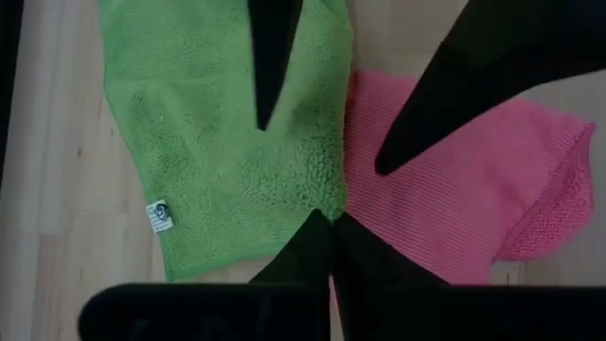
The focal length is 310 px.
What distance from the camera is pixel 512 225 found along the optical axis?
18.6 centimetres

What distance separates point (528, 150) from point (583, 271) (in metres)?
0.085

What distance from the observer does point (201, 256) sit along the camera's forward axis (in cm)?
20.7

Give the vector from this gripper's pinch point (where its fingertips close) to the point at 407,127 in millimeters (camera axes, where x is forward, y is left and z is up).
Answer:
(3, -28, 36)

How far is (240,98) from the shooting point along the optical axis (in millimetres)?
201

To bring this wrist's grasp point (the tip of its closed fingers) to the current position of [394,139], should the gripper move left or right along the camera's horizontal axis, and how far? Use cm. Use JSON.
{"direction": "right", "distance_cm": 2.5}

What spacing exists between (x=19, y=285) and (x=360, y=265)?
0.931 feet

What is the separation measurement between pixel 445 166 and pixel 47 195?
0.937 ft

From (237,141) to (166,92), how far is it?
7.2 cm

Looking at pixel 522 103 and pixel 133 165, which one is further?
pixel 133 165

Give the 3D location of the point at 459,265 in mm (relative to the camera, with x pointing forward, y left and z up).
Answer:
(176, -89, -53)

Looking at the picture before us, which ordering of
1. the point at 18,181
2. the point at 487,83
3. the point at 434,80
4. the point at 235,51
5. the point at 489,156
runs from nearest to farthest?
the point at 487,83 < the point at 434,80 < the point at 489,156 < the point at 235,51 < the point at 18,181

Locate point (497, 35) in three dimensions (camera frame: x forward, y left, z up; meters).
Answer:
(0.088, -0.056, 0.040)

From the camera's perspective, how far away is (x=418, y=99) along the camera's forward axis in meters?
0.115

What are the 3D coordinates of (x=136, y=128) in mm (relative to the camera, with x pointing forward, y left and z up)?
(222, 123, 33)

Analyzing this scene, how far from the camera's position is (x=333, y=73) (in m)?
0.159

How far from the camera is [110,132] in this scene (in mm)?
230

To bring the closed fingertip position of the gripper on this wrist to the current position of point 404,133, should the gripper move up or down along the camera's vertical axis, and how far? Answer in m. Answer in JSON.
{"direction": "up", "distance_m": 0.034}

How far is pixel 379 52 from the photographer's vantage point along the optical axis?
213mm

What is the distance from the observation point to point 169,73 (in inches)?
8.69

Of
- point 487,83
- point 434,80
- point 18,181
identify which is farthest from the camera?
point 18,181

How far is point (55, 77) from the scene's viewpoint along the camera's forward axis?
23.8cm

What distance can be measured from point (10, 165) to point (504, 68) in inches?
12.71

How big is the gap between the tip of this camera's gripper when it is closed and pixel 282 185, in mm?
55

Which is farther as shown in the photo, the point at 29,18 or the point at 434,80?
the point at 29,18

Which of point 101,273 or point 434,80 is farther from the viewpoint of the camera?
point 101,273

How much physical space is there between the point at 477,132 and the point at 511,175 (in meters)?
0.033
